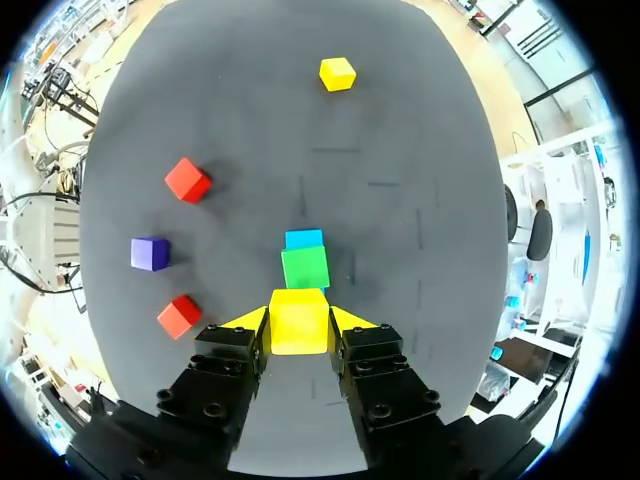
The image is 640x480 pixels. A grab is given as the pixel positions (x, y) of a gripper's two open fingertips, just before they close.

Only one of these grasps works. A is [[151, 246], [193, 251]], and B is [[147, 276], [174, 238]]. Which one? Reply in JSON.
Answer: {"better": "B", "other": "finger_hits_object"}

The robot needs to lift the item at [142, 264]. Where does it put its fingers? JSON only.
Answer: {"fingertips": [[139, 280], [174, 219]]}

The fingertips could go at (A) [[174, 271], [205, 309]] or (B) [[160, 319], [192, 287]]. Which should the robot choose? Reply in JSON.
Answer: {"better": "B", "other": "slips"}

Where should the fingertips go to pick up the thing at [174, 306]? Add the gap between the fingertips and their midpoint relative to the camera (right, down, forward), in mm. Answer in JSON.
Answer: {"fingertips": [[162, 286], [209, 338]], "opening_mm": 74, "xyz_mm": [-126, 83, 182]}

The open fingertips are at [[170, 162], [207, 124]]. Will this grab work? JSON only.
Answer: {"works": false, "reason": "misses"}

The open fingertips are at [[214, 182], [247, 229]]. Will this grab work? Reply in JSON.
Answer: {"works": false, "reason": "finger_hits_object"}

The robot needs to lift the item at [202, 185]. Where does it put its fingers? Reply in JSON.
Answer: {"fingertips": [[168, 207], [211, 152]]}

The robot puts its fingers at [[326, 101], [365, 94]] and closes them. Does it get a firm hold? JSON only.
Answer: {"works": false, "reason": "misses"}

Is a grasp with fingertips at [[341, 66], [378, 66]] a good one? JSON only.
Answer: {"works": false, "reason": "finger_hits_object"}

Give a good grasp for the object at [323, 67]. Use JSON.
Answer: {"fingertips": [[312, 78], [356, 77]]}

